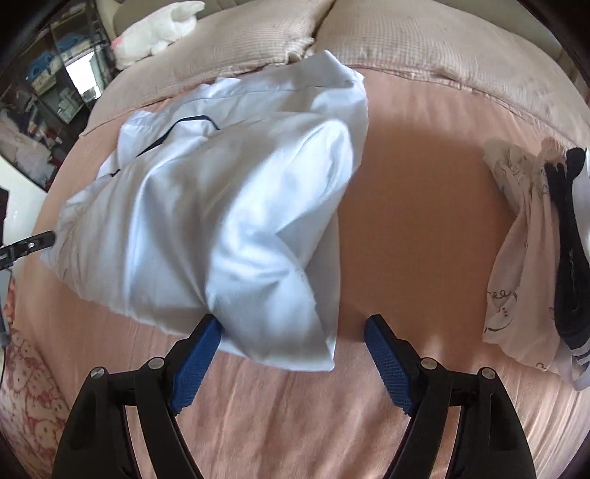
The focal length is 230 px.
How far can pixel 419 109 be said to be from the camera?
0.162m

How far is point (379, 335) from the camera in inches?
3.70

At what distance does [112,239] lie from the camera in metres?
0.122

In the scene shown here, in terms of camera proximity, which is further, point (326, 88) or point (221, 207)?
point (326, 88)

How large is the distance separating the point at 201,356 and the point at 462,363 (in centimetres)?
14.0

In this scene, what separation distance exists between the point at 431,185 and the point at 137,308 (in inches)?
8.71

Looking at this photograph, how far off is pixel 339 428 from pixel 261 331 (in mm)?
73

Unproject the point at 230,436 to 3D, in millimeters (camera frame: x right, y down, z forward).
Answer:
(-41, 114, 108)

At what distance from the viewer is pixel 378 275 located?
0.125 m

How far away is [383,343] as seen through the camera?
0.088 meters

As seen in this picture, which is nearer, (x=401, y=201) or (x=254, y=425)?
(x=254, y=425)

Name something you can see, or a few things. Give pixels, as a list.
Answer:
- white plush toy (159,33)

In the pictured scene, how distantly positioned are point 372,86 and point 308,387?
27.4 centimetres

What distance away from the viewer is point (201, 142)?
0.423ft

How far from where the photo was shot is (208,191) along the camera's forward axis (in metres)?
0.108

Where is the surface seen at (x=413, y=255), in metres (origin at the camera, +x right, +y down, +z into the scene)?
(0.071, -0.001, 0.124)

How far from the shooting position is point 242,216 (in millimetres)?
99

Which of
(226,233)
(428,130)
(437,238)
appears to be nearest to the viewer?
(226,233)
